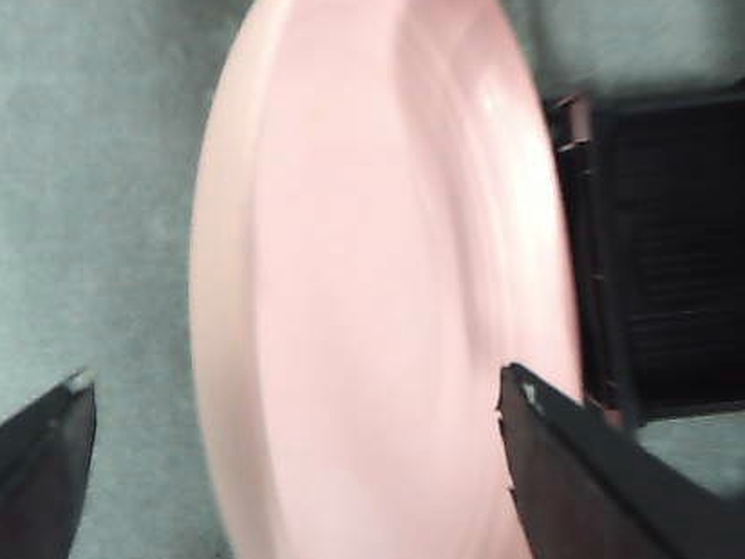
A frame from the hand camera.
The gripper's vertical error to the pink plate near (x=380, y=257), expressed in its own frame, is 0.03 meters down.
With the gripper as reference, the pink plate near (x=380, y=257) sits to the right.
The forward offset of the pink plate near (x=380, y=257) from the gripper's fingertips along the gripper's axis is 0.11 meters.
